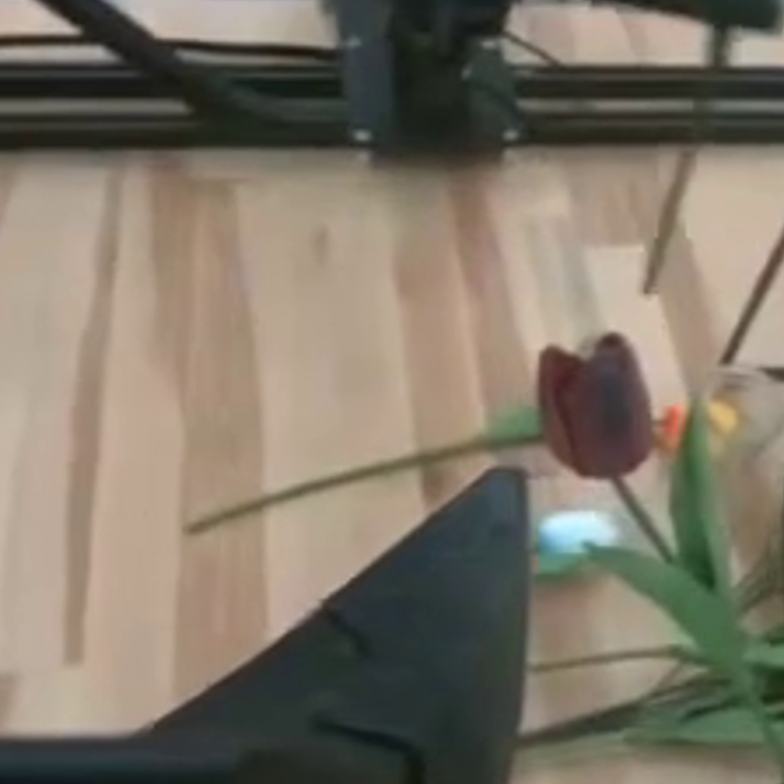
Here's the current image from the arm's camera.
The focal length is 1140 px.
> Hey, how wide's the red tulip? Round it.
Roughly 4cm
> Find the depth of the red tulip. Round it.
Roughly 36cm
